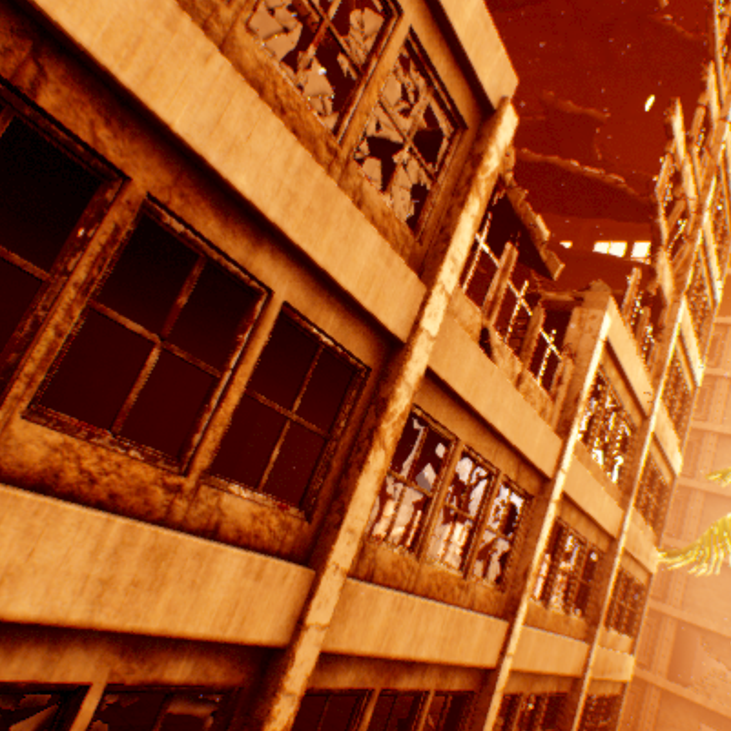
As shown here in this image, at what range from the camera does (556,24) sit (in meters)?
18.9

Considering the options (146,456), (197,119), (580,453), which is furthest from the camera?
(580,453)

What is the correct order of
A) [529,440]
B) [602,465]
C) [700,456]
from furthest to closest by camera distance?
[700,456] → [602,465] → [529,440]

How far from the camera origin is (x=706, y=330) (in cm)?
1901

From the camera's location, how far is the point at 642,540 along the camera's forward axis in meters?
15.4

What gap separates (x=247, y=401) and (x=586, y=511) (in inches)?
317

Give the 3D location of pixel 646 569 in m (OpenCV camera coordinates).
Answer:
(8.00, 5.81, 16.56)

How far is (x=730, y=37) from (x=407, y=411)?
57.8 feet

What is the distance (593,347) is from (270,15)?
28.5 feet

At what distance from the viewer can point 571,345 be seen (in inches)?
410

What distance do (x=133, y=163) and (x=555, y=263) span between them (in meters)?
6.90

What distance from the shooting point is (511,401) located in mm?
8032

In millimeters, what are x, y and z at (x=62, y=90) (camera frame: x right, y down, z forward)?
(-1700, -1550, 3289)

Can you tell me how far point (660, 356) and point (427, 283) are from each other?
10.8 metres

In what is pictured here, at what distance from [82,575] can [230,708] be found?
7.21 ft

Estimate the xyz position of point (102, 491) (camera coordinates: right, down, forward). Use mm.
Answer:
(-1693, 811, 3804)

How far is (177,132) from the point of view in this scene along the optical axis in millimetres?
3714

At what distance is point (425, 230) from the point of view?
243 inches

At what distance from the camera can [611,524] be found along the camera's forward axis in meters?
12.8

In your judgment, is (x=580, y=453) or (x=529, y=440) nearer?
(x=529, y=440)

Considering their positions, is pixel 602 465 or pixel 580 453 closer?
pixel 580 453

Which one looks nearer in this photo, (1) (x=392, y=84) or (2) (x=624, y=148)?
(1) (x=392, y=84)

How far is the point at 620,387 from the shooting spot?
12396mm
